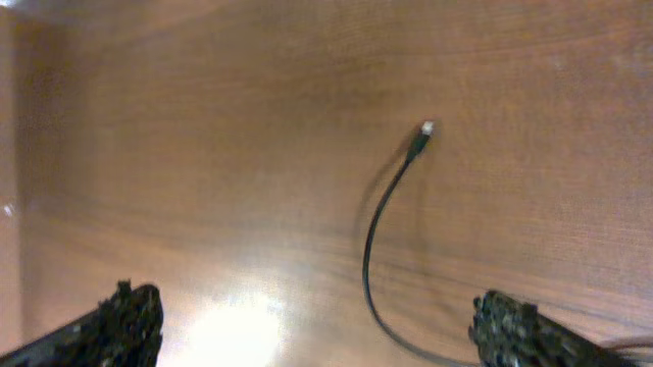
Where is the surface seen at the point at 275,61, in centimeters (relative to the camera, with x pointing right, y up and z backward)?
(-4.6, 11.8, -32.2)

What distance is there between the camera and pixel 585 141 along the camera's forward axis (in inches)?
7.79

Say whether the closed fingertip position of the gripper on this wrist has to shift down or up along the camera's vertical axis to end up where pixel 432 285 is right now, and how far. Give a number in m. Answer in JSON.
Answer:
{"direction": "down", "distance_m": 0.043}

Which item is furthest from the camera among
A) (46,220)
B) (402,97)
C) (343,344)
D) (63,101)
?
(46,220)

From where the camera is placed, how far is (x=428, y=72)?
24.6 cm

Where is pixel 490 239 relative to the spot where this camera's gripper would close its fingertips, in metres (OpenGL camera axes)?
(0.115, -0.004, -0.132)

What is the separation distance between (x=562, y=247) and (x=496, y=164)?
0.212ft

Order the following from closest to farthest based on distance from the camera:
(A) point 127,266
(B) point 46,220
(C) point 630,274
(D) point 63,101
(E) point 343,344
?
(C) point 630,274
(E) point 343,344
(A) point 127,266
(D) point 63,101
(B) point 46,220

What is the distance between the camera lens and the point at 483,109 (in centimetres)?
22.7

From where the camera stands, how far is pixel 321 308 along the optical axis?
0.985 ft

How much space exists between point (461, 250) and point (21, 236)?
86.7cm

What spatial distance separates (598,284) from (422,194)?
4.61 inches

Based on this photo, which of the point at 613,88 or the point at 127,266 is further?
the point at 127,266

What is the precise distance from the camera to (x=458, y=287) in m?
0.238

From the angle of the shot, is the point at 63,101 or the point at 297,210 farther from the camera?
the point at 63,101

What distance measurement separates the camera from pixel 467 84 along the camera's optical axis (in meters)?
0.232

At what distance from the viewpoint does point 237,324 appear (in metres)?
0.359

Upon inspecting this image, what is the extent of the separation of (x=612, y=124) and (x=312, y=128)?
21.0cm

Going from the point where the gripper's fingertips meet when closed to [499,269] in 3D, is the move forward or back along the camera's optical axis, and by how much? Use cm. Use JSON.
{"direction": "forward", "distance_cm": 12.9}

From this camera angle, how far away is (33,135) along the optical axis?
0.647 m

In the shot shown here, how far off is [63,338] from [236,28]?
0.348 metres

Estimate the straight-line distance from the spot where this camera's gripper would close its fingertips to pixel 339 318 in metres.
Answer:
0.214

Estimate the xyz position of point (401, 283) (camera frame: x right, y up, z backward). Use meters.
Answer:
(0.061, -0.080, -0.261)

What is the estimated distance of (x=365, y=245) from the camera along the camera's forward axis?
0.276 meters

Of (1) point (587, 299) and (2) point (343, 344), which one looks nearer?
(1) point (587, 299)

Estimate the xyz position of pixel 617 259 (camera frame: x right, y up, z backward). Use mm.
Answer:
(172, -45, -192)

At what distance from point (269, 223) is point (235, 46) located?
7.51 inches
